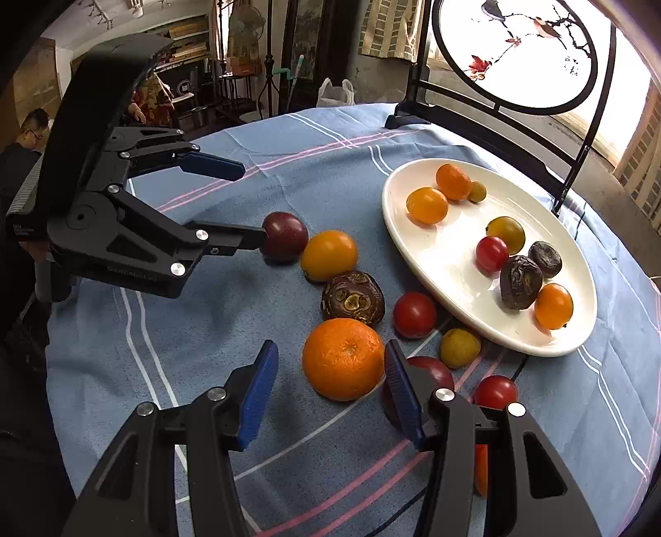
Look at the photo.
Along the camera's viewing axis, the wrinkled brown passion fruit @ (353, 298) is 15.8 cm out.
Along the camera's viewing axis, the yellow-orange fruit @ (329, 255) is 16.9 cm out.
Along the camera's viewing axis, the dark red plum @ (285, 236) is 17.7 cm out.
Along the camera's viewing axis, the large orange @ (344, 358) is 11.9 cm out.
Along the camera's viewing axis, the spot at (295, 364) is 14.7 cm out.
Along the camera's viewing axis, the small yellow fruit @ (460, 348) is 14.0 cm out.
